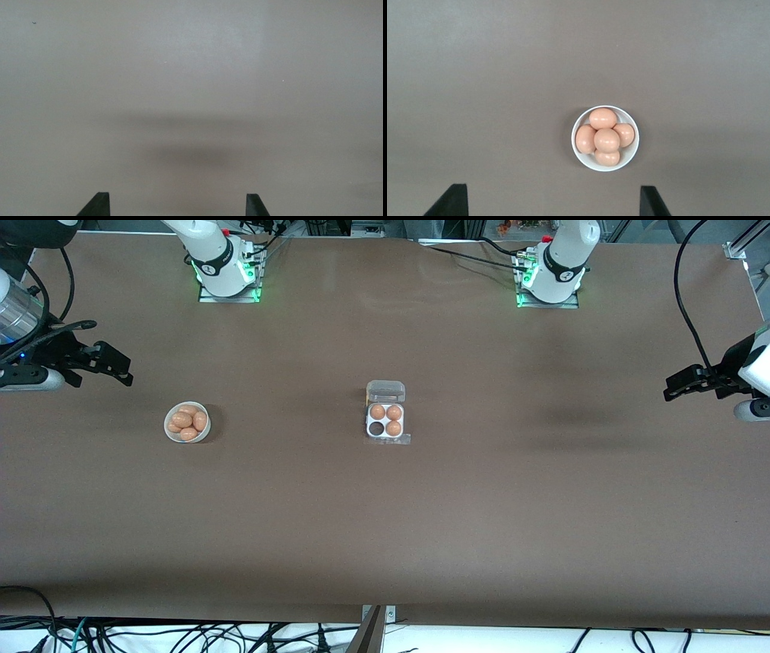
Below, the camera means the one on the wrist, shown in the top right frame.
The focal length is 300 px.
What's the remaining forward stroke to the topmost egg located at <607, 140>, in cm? 31.6 centimeters.
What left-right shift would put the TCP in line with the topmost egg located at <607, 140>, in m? 0.065 meters to the right.
